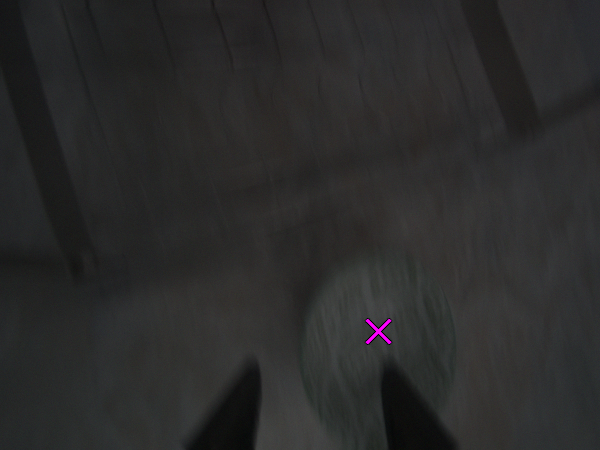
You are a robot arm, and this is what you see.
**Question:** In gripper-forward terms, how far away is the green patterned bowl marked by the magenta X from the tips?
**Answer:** The green patterned bowl marked by the magenta X is 9.9 centimeters ahead.

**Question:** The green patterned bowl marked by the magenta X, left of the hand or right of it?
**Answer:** For the green patterned bowl marked by the magenta X, it's right.

